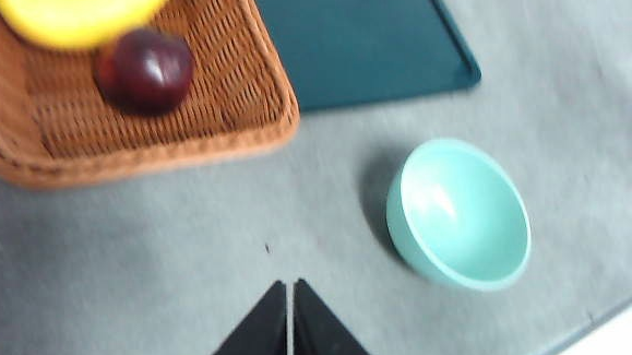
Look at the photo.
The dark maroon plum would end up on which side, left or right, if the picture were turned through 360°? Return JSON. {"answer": "left"}
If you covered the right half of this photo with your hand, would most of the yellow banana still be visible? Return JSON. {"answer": "yes"}
